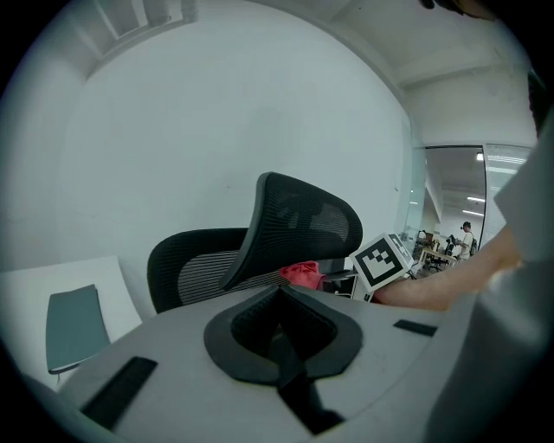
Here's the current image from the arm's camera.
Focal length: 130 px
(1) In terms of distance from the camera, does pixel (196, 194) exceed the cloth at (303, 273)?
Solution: yes
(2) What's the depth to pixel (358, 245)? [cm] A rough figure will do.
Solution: Depth: 32 centimetres.
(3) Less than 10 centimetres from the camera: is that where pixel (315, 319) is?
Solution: yes
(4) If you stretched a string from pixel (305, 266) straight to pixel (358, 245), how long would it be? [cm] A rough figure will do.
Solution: I get 18 centimetres.
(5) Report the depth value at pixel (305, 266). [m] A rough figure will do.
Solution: Estimated at 0.26 metres.
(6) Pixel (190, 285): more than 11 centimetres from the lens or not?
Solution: yes
